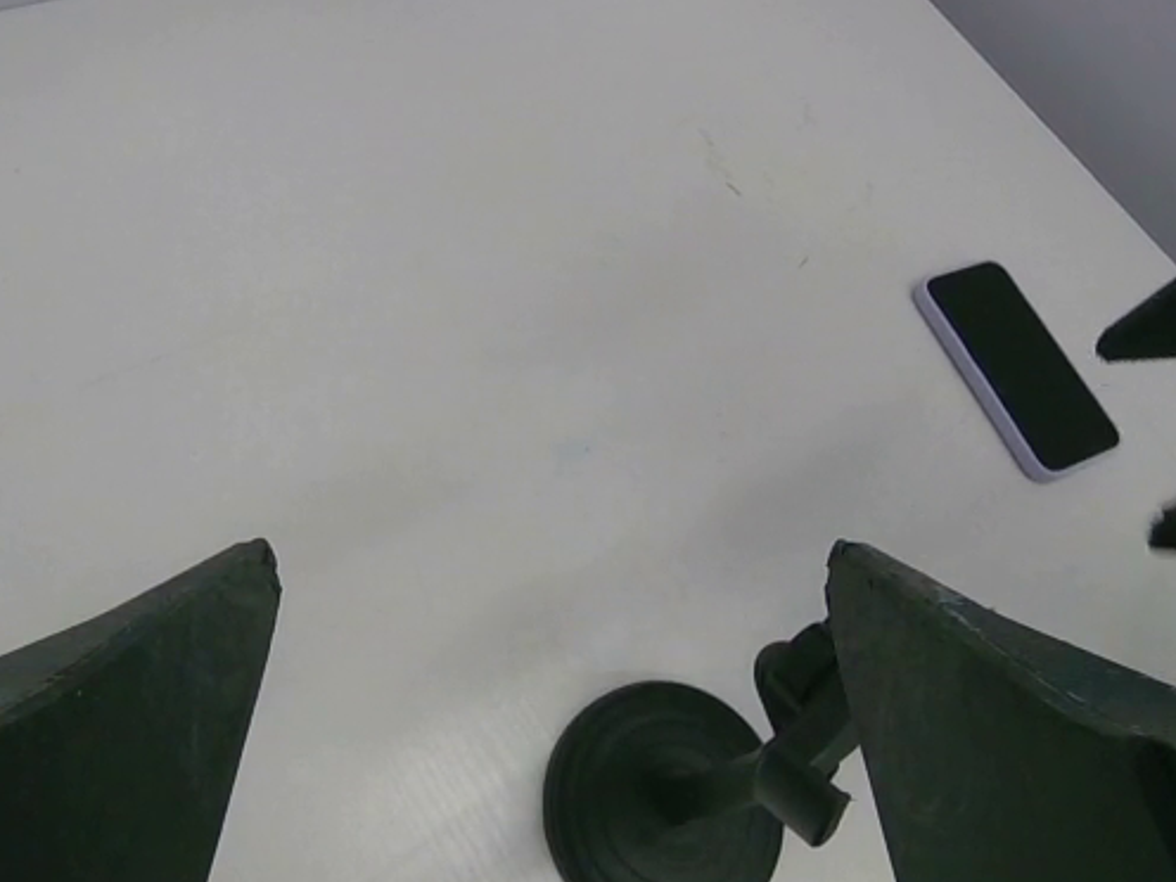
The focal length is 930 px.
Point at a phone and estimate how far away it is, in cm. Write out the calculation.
Location: (1032, 392)
Endpoints: (954, 271), (1080, 466)
Apparent size = √((1080 - 954)² + (466 - 271)²) = 232 px
True size ≈ 14.6 cm
Depth = focal length × true size / apparent size = 930 × 14.6 / 232 = 58.5 cm
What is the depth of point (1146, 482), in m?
0.578
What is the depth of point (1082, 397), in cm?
58.2
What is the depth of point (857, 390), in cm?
55.8
